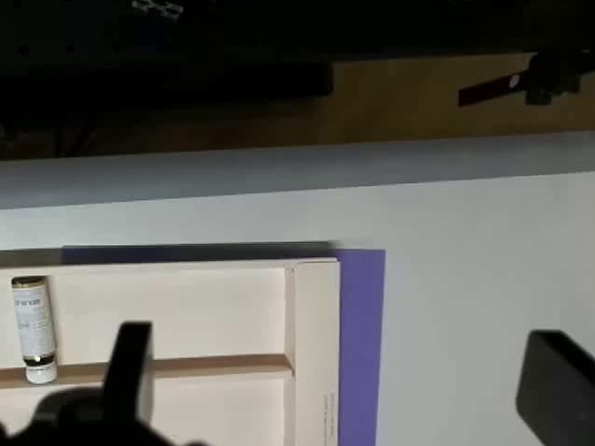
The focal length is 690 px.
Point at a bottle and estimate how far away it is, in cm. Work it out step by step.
Position in the image: (32, 301)
Endpoints: (27, 276), (44, 383)
Apparent size = √((44 − 27)² + (383 − 276)²) = 108 px
Actual size ≈ 7.7 cm
Distance from the camera = focal length × actual size ÷ apparent size = 690 × 7.7 ÷ 108 = 49.2 cm
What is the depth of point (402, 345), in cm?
53.2
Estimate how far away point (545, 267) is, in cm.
54.3
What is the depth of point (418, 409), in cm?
54.4
